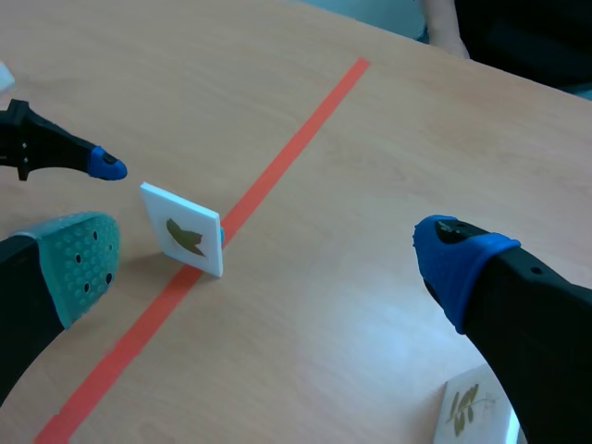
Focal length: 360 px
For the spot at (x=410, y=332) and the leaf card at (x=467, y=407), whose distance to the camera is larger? The spot at (x=410, y=332)
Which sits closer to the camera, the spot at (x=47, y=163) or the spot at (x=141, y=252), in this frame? The spot at (x=47, y=163)
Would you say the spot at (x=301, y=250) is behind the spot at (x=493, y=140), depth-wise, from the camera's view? No
